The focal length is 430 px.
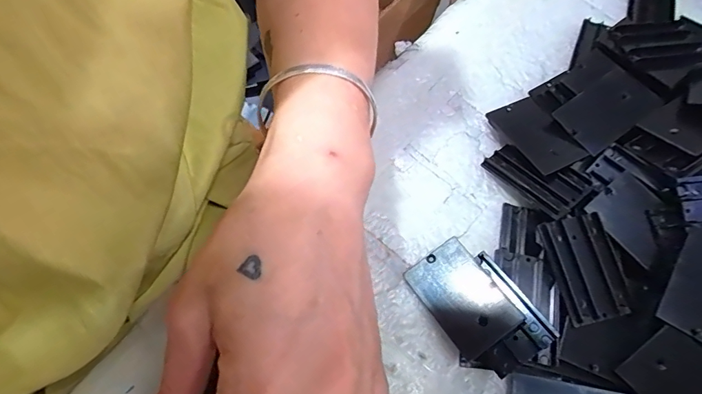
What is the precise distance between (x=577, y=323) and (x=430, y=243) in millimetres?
84

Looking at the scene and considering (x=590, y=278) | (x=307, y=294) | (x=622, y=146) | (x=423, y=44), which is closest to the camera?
(x=307, y=294)

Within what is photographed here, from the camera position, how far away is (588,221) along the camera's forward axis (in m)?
0.239

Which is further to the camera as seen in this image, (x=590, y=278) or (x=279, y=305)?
(x=590, y=278)

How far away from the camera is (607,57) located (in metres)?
0.286

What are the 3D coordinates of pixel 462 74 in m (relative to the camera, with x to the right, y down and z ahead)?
(0.074, -0.082, 0.289)

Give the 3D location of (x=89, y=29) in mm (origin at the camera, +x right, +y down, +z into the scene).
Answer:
(-75, -48, 124)

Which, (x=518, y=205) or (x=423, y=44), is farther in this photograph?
(x=423, y=44)

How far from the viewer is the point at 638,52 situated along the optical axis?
27.6cm

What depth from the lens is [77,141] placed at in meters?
0.140

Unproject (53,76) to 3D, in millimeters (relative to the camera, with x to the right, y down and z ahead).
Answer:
(-84, -34, 122)

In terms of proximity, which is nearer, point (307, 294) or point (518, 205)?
point (307, 294)

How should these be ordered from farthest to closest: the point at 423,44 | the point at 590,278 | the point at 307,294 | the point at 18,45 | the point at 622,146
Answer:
the point at 423,44 > the point at 622,146 > the point at 590,278 > the point at 307,294 > the point at 18,45

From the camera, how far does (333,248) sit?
0.509 feet

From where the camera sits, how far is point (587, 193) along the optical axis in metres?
0.252

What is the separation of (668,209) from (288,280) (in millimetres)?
218

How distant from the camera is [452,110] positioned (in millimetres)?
284

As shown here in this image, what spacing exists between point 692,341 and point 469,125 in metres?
0.161

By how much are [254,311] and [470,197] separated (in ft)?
0.550

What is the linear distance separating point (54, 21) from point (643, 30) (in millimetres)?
336

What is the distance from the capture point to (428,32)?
1.000 ft

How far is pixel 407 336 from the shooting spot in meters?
0.231

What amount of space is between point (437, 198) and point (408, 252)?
0.128ft
